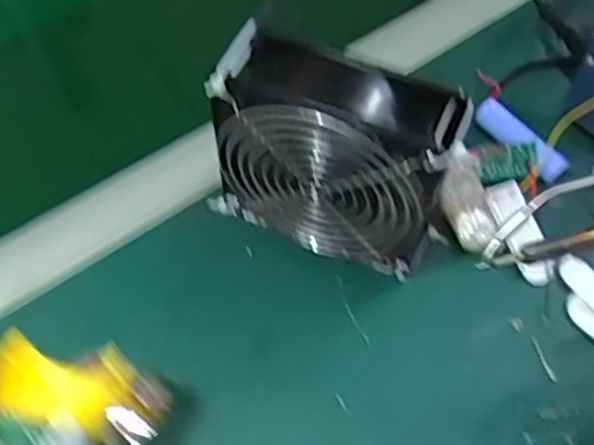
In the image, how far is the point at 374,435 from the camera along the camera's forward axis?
362mm

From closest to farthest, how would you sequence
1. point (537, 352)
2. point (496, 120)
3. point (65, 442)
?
point (65, 442)
point (537, 352)
point (496, 120)

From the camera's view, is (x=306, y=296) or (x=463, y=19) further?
(x=463, y=19)

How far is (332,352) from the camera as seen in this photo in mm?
386

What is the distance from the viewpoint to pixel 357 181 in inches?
13.74

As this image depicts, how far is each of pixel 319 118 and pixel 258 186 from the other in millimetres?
73

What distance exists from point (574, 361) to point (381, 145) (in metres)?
0.167

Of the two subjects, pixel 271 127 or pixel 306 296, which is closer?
pixel 271 127

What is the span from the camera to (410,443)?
36.0 cm

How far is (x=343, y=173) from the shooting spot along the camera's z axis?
1.149ft

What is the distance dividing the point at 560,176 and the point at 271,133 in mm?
198

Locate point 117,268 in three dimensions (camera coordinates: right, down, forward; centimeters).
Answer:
(-10.6, 2.7, 41.3)

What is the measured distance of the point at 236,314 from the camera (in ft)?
1.320

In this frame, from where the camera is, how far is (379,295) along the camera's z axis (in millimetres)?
404

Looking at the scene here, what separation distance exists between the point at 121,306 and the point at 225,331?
0.205 feet

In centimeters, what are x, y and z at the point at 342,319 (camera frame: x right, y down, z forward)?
(2.6, 5.5, 39.6)

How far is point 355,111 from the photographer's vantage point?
12.82 inches

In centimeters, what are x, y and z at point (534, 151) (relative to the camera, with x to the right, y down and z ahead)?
(14.5, -4.4, 43.1)

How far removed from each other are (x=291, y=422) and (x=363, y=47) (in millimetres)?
350

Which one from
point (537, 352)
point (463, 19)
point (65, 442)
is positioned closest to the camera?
point (65, 442)

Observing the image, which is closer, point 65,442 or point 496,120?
point 65,442

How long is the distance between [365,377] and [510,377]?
78mm

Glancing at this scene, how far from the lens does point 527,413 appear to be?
1.215 feet
